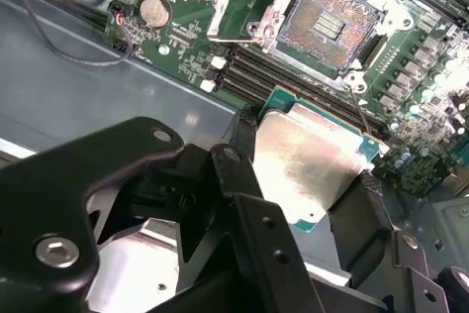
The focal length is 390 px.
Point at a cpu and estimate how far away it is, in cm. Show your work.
Position in the image: (305, 178)
Endpoints: (255, 138), (346, 189)
Span in pixels = √((346 - 255)² + (189 - 138)²) = 104 px
True span ≈ 4.2 cm
Depth = focal length × true span / span in pixels = 390 × 4.2 / 104 = 15.8 cm
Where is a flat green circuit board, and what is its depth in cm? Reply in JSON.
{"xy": [433, 64], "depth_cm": 29.3}
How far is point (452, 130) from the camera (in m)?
0.324
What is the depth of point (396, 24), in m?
0.274
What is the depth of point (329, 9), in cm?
27.0
